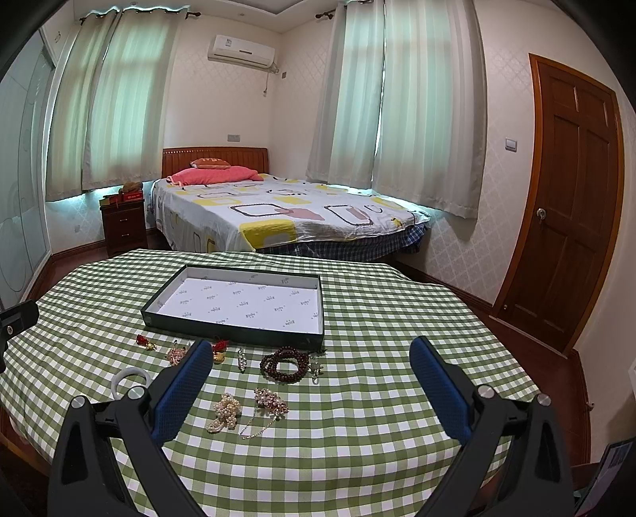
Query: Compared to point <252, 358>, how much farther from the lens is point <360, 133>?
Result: ~142 cm
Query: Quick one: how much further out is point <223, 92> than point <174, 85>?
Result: ~43 cm
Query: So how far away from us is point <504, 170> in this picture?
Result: ~113 cm
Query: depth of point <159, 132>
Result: ~180 cm
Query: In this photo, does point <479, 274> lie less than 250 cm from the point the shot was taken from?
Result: yes
